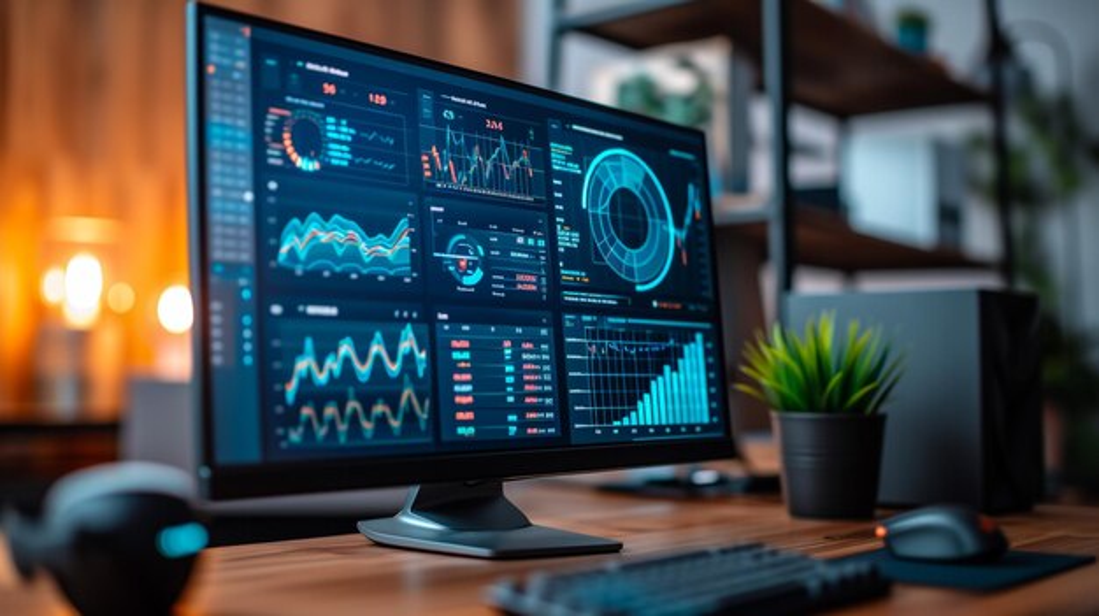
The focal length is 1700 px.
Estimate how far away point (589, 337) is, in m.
1.655
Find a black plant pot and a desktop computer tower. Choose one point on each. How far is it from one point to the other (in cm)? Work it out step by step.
Black plant pot: pixel (829, 462), depth: about 181.4 cm
Desktop computer tower: pixel (955, 393), depth: about 193.4 cm
Difference in the image plane: about 17.7 cm
Depth difference = 193.4 - 181.4 = 12.0 cm
Total distance = sqrt(difference in the image plane^2 + depth difference^2) = sqrt(17.7^2 + 12.0^2) = 21.4 cm
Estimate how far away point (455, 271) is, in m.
1.541
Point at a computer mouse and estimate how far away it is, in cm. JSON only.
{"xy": [943, 536], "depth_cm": 151.2}
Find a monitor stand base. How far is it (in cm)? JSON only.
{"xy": [474, 527], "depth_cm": 157.6}
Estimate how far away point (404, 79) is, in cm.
154.2
